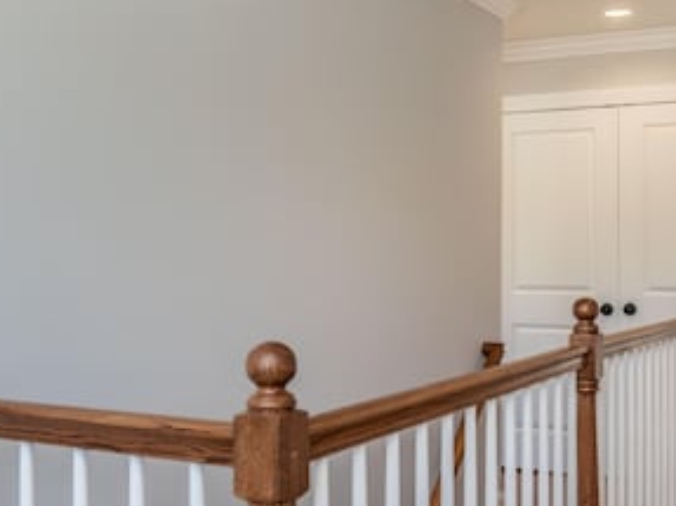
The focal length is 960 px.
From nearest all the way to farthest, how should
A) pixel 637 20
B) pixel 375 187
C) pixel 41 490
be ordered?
pixel 41 490 < pixel 375 187 < pixel 637 20

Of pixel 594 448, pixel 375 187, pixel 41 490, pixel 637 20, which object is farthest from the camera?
pixel 637 20

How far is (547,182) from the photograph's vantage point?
522cm

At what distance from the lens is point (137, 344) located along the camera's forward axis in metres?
2.42

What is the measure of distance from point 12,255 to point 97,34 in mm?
571

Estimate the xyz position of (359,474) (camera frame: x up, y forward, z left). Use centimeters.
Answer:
(-37, 161, -4)

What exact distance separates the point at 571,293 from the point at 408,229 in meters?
1.81

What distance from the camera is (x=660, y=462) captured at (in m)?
3.30

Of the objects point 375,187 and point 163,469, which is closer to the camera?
point 163,469

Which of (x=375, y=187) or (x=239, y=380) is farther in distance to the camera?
(x=375, y=187)

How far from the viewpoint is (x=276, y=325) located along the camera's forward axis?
2.92 m

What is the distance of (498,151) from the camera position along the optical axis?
4.48m

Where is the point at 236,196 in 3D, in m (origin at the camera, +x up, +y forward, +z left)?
(0.16, 2.76, 0.28)

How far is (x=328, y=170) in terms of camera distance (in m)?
3.18

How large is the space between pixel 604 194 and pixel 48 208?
3528 millimetres

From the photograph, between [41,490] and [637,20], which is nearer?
[41,490]

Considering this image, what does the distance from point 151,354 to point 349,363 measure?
3.20 feet

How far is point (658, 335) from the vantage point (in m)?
3.20

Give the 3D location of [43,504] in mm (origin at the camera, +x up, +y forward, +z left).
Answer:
(-545, 2175, 628)

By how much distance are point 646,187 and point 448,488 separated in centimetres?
344

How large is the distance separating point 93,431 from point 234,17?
61.6 inches

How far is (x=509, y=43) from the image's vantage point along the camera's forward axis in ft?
17.3

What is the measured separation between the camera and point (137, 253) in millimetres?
2420
